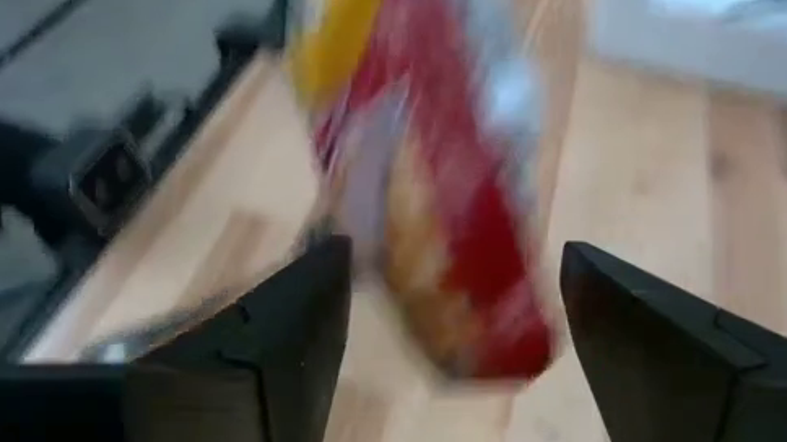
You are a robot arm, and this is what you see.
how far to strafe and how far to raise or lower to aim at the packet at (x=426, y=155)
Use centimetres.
0.8 cm left and 2.5 cm up

